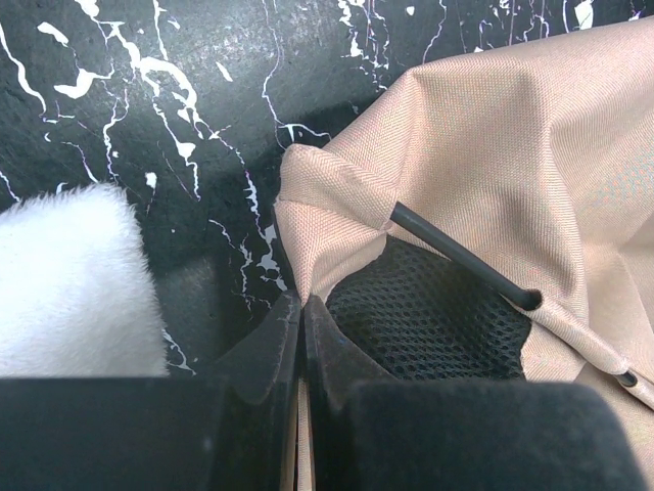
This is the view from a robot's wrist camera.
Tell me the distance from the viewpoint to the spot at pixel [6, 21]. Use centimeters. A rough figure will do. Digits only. 17
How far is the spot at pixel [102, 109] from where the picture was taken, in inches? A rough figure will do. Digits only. 7
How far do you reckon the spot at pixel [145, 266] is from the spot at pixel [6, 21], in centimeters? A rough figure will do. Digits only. 11
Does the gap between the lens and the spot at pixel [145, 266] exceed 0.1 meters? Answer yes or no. Yes
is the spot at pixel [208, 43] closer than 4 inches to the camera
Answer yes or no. No
